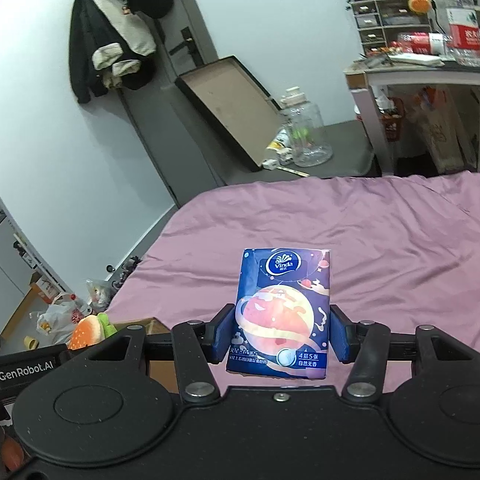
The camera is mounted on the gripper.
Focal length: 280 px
deeper object, the blue Vinda tissue pack located at (283, 311) vs the sheet located at (384, 239): sheet
the blue Vinda tissue pack located at (283, 311) grasp width (cm): 4.3
